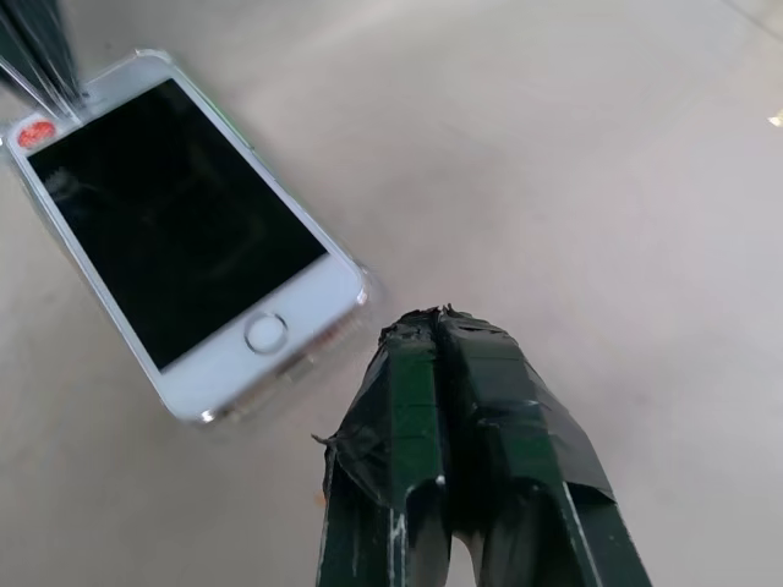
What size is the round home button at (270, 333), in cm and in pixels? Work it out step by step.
Physical size ≈ 1.0 cm
Edge pixels: (245, 333), (286, 333)
Size in the image = 286 − 245 = 41 px
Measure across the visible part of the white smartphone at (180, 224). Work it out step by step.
Physical size ≈ 5.8 cm
Edge pixels: (91, 287), (264, 167)
Size in the image = √((264 − 91)² + (287 − 167)²) = 211 px
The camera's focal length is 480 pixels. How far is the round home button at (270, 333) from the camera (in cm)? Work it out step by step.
Depth = focal length × physical size / size in the image = 480 × 1.0 / 41 = 11.7 cm
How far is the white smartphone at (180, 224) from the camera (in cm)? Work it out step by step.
Depth = focal length × physical size / size in the image = 480 × 5.8 / 211 = 13.2 cm
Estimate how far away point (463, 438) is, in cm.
6.6
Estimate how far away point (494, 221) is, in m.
0.14
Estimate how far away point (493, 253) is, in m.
0.14
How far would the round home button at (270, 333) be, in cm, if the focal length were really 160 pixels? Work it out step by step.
Depth = focal length × physical size / size in the image = 160 × 1.0 / 41 = 3.9 cm
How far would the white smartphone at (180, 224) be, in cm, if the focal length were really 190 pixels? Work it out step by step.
Depth = focal length × physical size / size in the image = 190 × 5.8 / 211 = 5.2 cm
